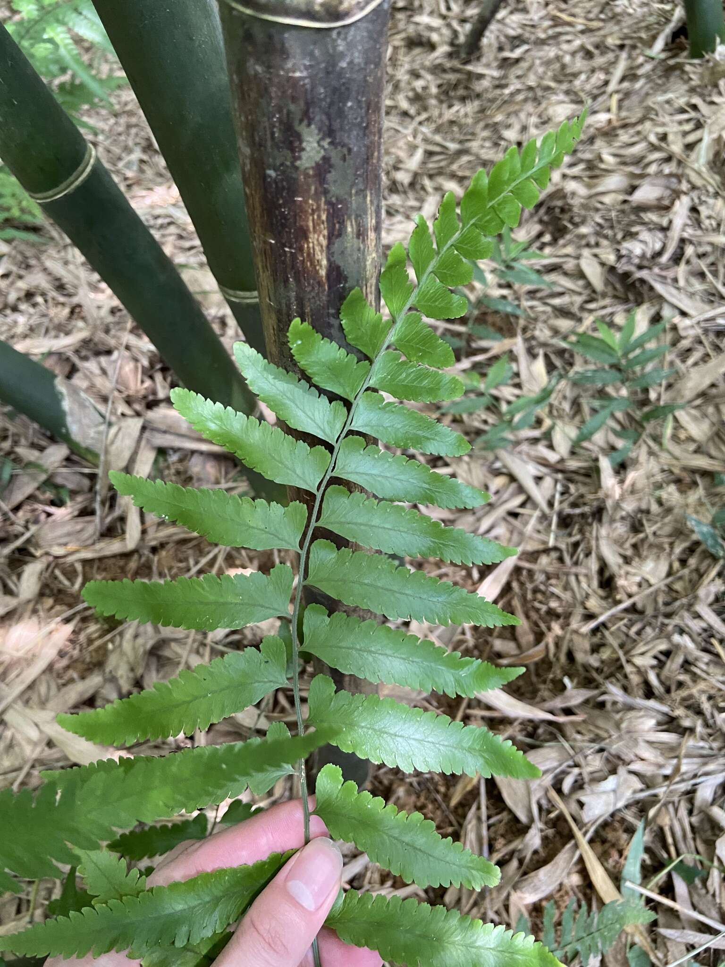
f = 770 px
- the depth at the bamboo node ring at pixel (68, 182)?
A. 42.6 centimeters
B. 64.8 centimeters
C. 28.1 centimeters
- B.
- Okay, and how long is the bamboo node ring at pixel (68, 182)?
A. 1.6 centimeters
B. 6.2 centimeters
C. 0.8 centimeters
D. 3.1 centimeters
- B.
